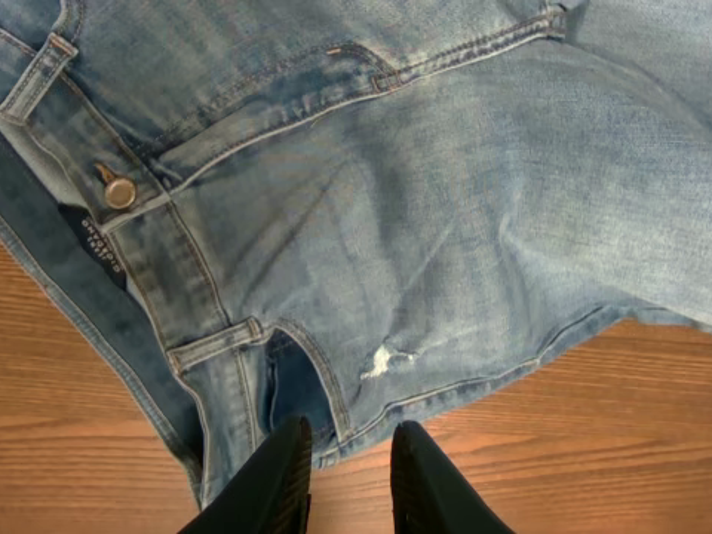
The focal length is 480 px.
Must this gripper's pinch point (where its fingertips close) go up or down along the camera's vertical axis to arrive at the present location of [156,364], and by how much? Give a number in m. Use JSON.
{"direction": "down", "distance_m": 0.027}

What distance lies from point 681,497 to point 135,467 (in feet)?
1.483

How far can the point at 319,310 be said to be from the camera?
301 millimetres

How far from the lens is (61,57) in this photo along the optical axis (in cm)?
24.4

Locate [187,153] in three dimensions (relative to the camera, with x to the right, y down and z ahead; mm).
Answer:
(-94, -63, 268)

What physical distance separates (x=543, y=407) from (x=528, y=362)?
0.047 metres

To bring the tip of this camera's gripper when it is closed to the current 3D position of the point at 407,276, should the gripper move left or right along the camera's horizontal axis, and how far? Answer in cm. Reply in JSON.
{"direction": "right", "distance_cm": 3.3}

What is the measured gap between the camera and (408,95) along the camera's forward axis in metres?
0.268

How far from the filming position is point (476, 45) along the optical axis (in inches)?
10.28

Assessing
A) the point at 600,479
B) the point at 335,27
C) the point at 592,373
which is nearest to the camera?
the point at 335,27

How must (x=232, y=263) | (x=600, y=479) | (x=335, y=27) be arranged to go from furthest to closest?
(x=600, y=479)
(x=232, y=263)
(x=335, y=27)

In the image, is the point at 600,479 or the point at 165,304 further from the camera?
the point at 600,479

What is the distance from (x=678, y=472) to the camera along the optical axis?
1.329 feet

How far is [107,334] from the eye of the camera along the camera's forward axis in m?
0.293

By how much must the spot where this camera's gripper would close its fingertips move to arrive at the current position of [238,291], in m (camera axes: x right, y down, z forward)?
(-0.070, -0.019, 0.198)

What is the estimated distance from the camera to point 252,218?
0.282 m

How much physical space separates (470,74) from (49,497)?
0.402m

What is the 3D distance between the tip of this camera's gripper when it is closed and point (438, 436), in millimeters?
289

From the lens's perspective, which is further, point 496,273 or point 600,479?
point 600,479

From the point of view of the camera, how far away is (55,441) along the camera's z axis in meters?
0.326

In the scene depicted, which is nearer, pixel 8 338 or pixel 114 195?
pixel 114 195

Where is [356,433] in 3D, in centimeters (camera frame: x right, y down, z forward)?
(0.1, 11.7, 33.8)

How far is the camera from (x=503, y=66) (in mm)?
266

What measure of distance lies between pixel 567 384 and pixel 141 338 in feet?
0.981

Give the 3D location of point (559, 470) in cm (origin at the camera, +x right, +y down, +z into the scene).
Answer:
(16.6, 16.6, 38.9)

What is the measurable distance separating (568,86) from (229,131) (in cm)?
19.2

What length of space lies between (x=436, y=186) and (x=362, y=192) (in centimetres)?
4.4
